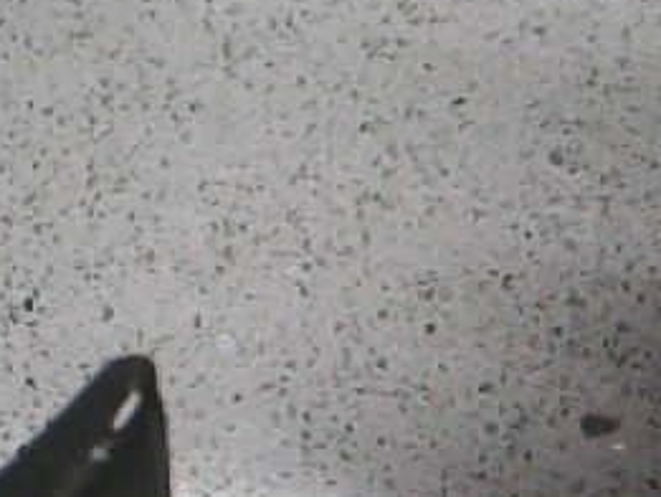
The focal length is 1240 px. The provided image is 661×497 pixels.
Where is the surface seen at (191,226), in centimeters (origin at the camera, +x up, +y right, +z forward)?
(0.5, -3.0, 27.7)

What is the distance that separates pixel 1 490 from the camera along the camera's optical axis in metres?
0.09

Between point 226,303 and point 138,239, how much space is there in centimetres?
2.5

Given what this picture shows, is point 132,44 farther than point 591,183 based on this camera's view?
Yes

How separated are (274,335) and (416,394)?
0.107 ft

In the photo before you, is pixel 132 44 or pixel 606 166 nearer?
pixel 606 166

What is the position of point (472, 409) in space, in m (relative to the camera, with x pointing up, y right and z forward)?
(-0.033, 0.029, 0.261)

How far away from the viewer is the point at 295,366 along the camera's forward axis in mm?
269

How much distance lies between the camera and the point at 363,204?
0.27 meters

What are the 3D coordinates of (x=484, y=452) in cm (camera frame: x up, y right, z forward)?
(-4.1, 3.2, 25.9)

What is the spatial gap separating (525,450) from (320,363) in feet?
0.15

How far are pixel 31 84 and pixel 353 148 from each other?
0.08 m

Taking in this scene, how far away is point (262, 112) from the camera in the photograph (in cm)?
27.7

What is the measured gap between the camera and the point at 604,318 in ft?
0.85

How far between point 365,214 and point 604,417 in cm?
6.5

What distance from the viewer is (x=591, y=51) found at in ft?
0.87

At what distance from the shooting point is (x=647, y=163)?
0.26 metres

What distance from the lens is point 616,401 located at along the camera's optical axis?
0.839 ft

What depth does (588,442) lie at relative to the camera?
0.839 feet

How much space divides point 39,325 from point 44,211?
25mm
